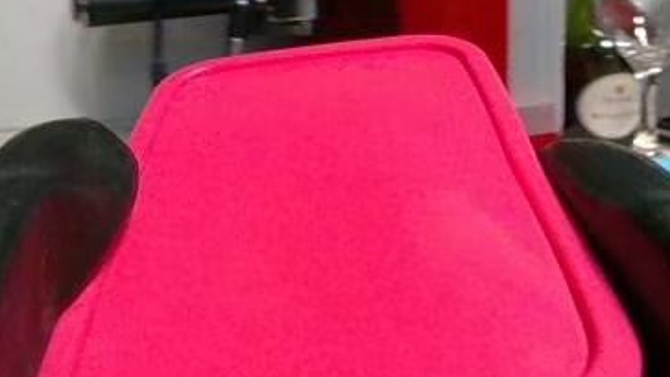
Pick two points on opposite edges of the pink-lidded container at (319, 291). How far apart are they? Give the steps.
True size ≈ 5.5 cm
Edge pixels: (82, 294), (608, 288)
Apparent size = sqrt((608 - 82)^2 + (294 - 288)^2) = 526 px
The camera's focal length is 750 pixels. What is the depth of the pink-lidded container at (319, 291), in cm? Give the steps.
Distance from the camera = focal length * true size / apparent size = 750 * 5.5 / 526 = 7.8 cm
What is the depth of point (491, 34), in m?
0.45
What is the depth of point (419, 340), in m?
0.07
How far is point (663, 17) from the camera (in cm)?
54.5
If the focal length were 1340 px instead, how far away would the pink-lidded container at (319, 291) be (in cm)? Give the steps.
Distance from the camera = focal length * true size / apparent size = 1340 * 5.5 / 526 = 14.0 cm
